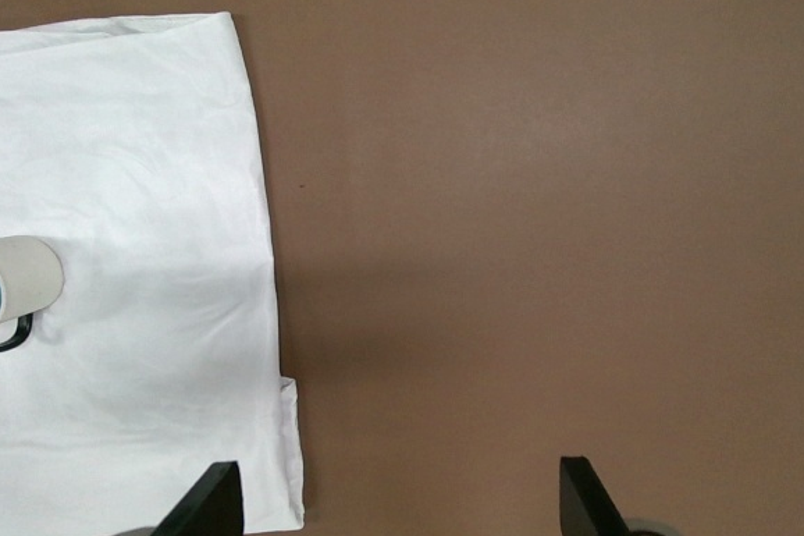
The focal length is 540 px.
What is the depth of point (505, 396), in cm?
64.0
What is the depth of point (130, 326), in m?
0.625
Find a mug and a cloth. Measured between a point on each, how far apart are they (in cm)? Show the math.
Mug: at (27, 277), depth ≈ 56.9 cm
Cloth: at (142, 286), depth ≈ 62.0 cm
Offset across the image ≈ 9.7 cm
Depth offset = 62.0 - 56.9 = 5.1 cm
Straight-line distance = √(offset across the image² + depth offset²) = √(9.7² + 5.1²) = 11.0 cm
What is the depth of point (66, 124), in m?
0.595
